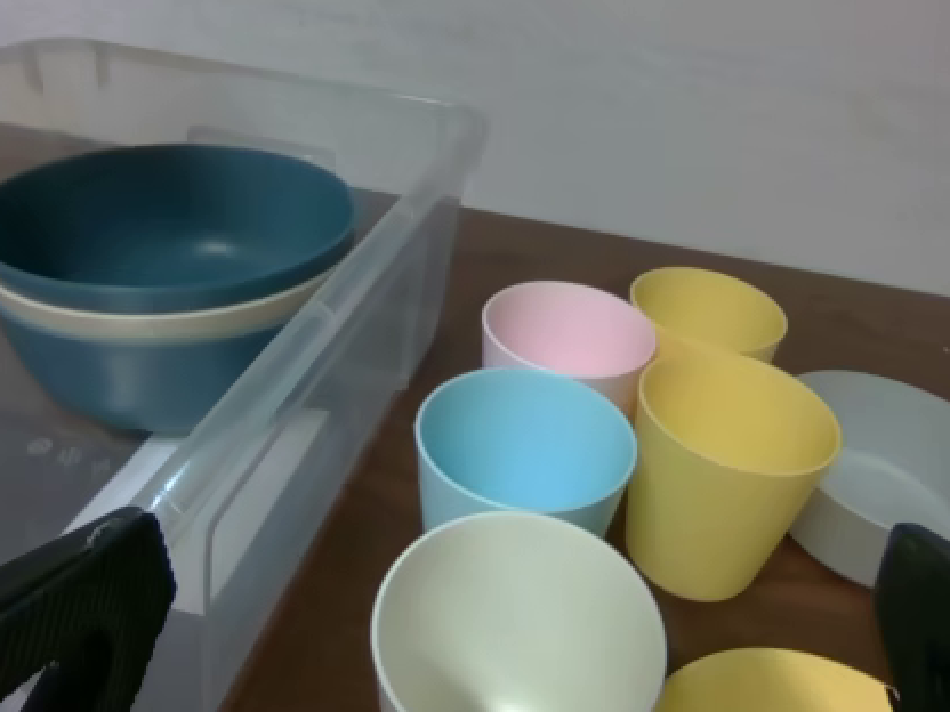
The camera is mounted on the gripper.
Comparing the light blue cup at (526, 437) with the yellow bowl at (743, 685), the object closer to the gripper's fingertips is the yellow bowl.
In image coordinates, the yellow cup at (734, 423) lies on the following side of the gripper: right.
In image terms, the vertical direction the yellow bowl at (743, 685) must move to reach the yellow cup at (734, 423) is up.
